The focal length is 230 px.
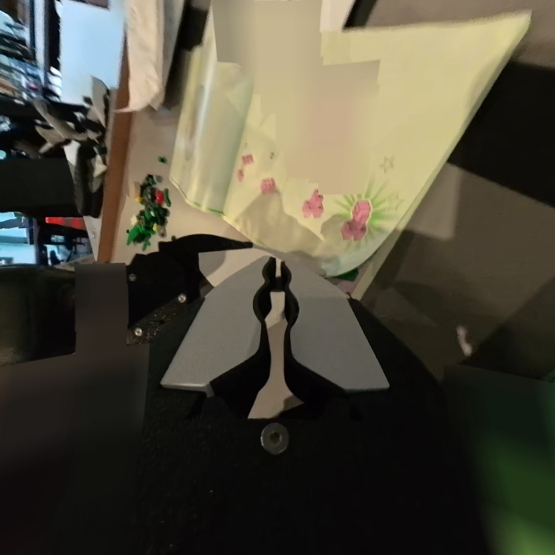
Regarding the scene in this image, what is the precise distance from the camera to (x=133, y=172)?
52.6 cm

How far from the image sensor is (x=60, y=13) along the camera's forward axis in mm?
1788

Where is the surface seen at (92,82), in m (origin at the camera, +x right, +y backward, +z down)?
(-0.404, -0.510, -0.428)

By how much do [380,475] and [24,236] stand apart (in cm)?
540.6

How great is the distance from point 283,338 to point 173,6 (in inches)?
18.31

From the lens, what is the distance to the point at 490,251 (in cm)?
12.3

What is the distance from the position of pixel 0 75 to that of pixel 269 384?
5.208m

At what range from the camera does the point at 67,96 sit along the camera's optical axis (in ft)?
3.117

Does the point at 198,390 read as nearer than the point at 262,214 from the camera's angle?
Yes

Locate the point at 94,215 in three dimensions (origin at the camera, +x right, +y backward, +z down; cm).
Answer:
(-50.5, -64.3, -17.1)

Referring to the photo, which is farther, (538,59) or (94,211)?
(94,211)

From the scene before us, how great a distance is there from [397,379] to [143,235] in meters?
0.531

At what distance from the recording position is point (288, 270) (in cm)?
11.2

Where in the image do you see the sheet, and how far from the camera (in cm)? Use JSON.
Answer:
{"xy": [420, 105], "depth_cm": 14.0}

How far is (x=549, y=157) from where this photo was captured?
108 mm

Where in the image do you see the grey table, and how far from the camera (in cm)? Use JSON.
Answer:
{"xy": [144, 144], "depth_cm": 47.3}

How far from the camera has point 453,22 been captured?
12.9 cm

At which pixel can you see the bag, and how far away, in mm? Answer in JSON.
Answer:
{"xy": [270, 228], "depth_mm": 232}

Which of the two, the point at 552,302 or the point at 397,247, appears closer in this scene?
the point at 552,302

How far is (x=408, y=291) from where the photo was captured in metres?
0.152
